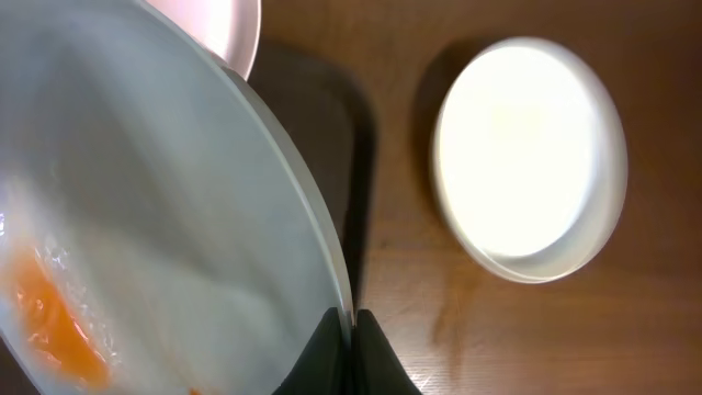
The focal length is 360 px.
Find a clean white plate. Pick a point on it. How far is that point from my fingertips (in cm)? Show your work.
Where the fingertips would meet: at (347, 326), depth ≈ 9.5 cm
Clean white plate: at (529, 154), depth ≈ 29.5 cm
Ahead = object depth - fingertip depth = 29.5 - 9.5 = 20.0 cm
Right of the fingertips ≈ 15.1 cm
Down from the fingertips ≈ -7.0 cm
Total distance = √(ahead² + right² + down²) = √(20.0² + 15.1² + (-7.0)²) = 26.0 cm
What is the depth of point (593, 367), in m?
0.307
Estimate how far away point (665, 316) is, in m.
0.340
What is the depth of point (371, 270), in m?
0.245
